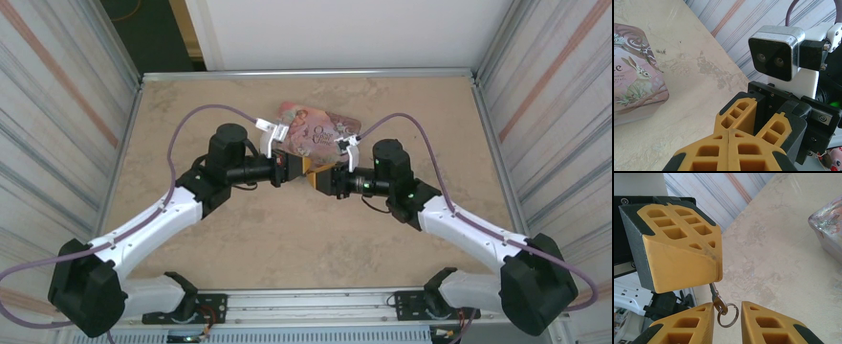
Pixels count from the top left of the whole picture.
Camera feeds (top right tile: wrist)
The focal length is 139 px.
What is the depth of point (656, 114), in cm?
31.1
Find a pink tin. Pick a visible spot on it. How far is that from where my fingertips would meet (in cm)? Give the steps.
Where the fingertips would meet: at (727, 135), depth ≈ 9.4 cm
Pink tin: at (635, 89), depth ≈ 22.6 cm
Ahead = object depth − fingertip depth = 22.6 − 9.4 = 13.2 cm
Right of the fingertips ≈ -15.0 cm
Down from the fingertips ≈ -2.6 cm
Straight-line distance = √(ahead² + right² + down²) = √(13.2² + (-15.0)² + (-2.6)²) = 20.1 cm
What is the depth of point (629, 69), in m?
0.236
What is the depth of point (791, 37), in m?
0.104
